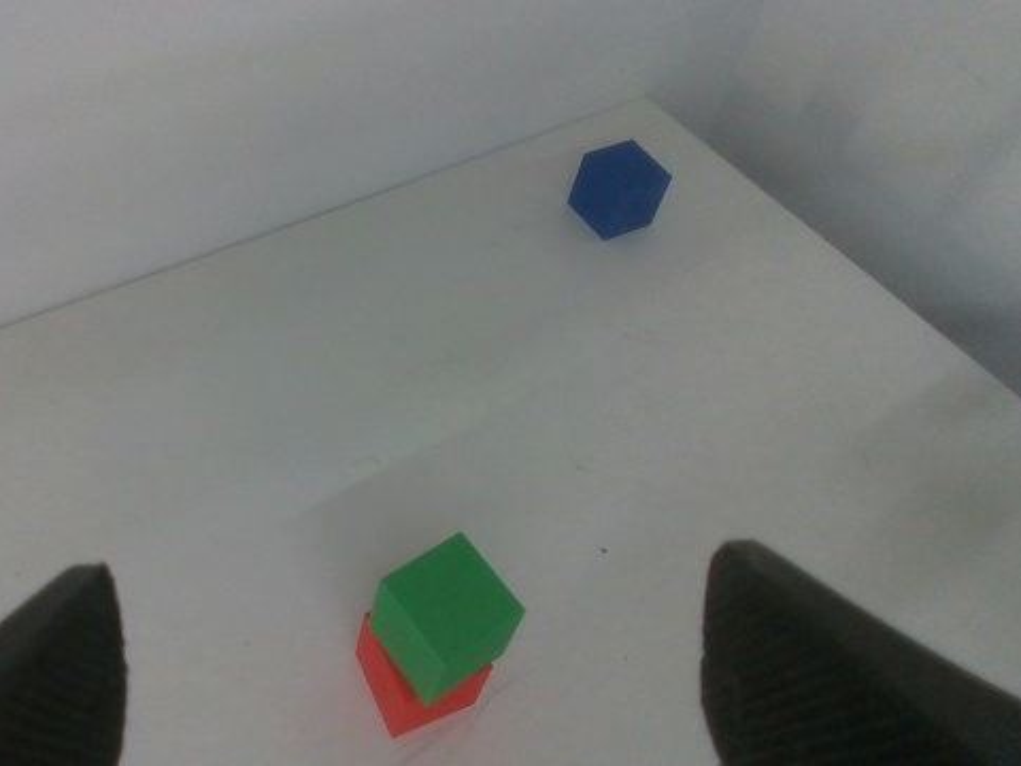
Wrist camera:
Suppose a haze effect is added that grows stronger toward the top of the picture; which of the green cube at pixel [447, 609] or the blue cube at pixel [624, 179] looks hazier?
Answer:
the blue cube
Picture a shutter sliding up over the image from the bottom. Which gets covered first: the green cube at pixel [447, 609] or the blue cube at pixel [624, 179]?
Answer:
the green cube
If you moved straight from the lens to each object at the same pace, which trip, to the blue cube at pixel [624, 179] or the green cube at pixel [447, 609], would be quicker?
Answer:
the green cube
Which way would a fan aimed from the green cube at pixel [447, 609] at the blue cube at pixel [624, 179] push the air, left or right as seen by the camera?
Answer:
right
Suppose something hits the blue cube at pixel [624, 179] on the side next to the green cube at pixel [447, 609]. Does the blue cube at pixel [624, 179] move right or left in the image?
Answer:
right
